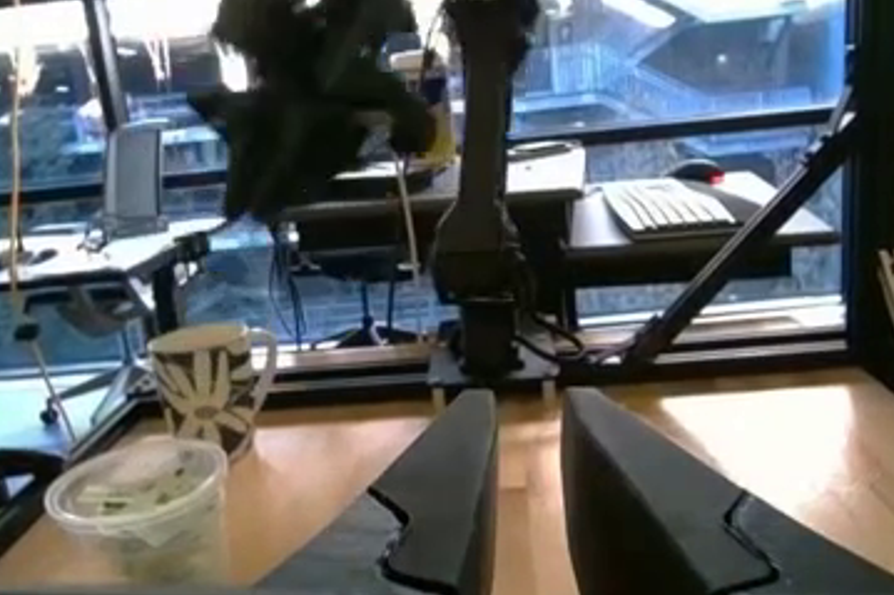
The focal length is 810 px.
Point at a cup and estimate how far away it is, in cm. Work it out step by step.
Location: (212, 389)
Edge pixels: (160, 390), (267, 390)
Span in pixels = 267 - 160 = 107 px
Physical span ≈ 9.5 cm
Distance from the camera = focal length · physical span / span in pixels = 810 · 9.5 / 107 = 71.9 cm
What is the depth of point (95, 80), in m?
3.342
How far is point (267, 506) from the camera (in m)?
0.615
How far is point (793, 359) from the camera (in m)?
0.771
